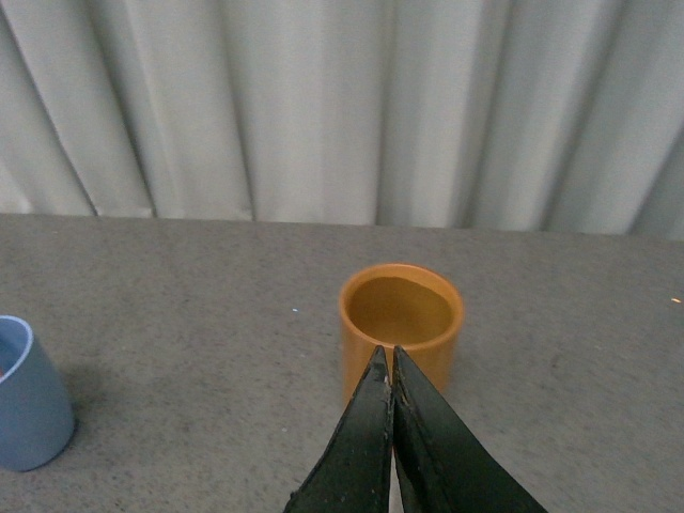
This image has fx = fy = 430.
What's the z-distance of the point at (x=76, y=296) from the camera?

Approximately 19in.

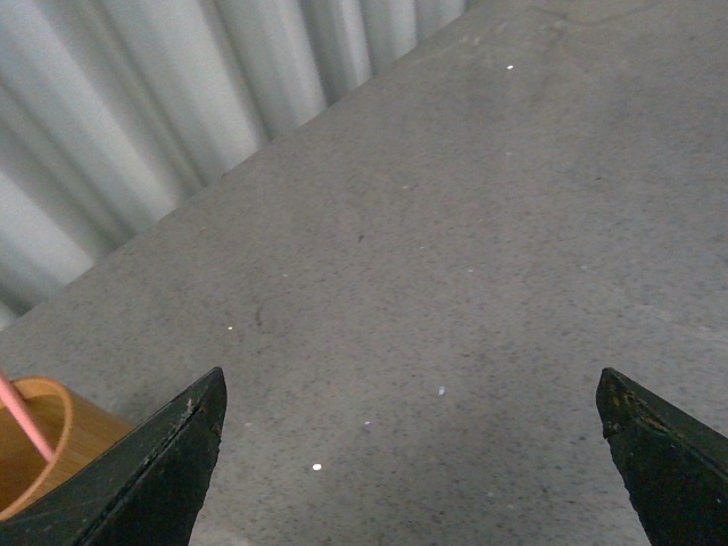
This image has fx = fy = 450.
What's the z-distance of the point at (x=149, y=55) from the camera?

Approximately 20in.

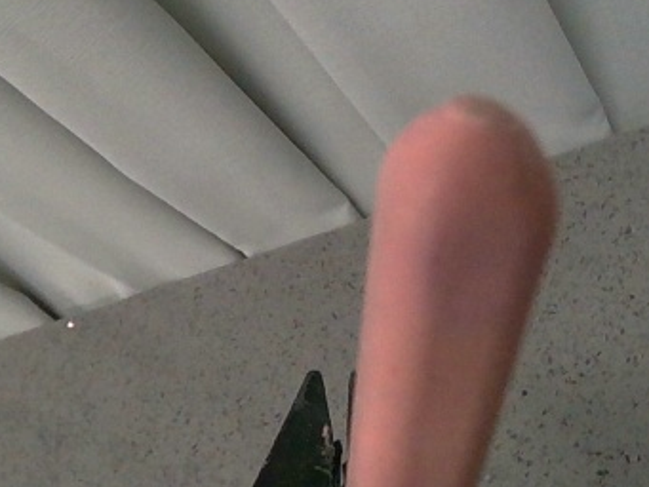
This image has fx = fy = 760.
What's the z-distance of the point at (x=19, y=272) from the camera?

Approximately 21in.

